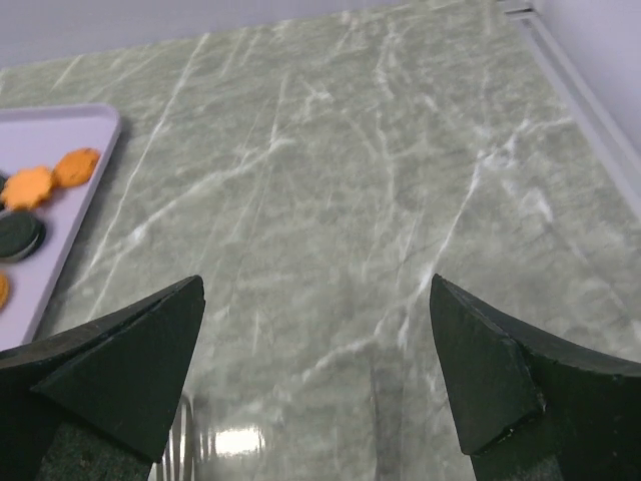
Depth to the point at [129, 397], please.
Options: 17.4 cm | 9.6 cm
9.6 cm

I need to know which is nearer the camera, the point at [404, 218] or the point at [448, 465].
Options: the point at [448, 465] | the point at [404, 218]
the point at [448, 465]

The point at [189, 16] or the point at [153, 145], farther from camera?
Options: the point at [153, 145] | the point at [189, 16]
the point at [189, 16]

Tell me the distance from the viewpoint to the point at [515, 152].
Options: 57.6 cm | 31.6 cm
31.6 cm

please estimate depth for the point at [613, 48]
Options: 34.8 cm | 57.3 cm
34.8 cm

how far is the point at [153, 145] from the point at [448, 465] in real life
Options: 19.8 cm | 34.1 cm | 58.7 cm | 101.1 cm
34.1 cm

